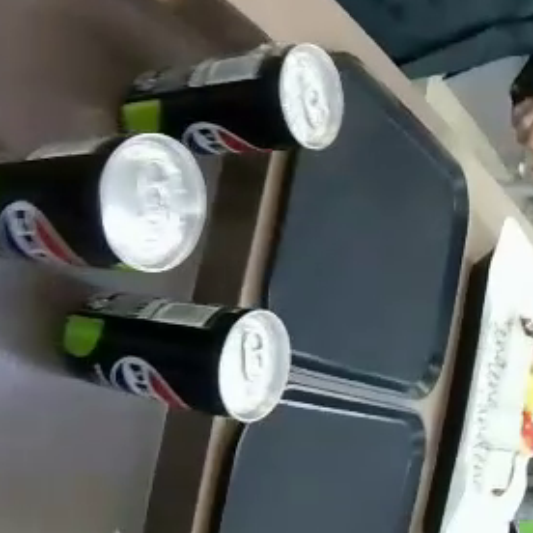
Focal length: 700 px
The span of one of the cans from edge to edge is 4.8 centimetres.
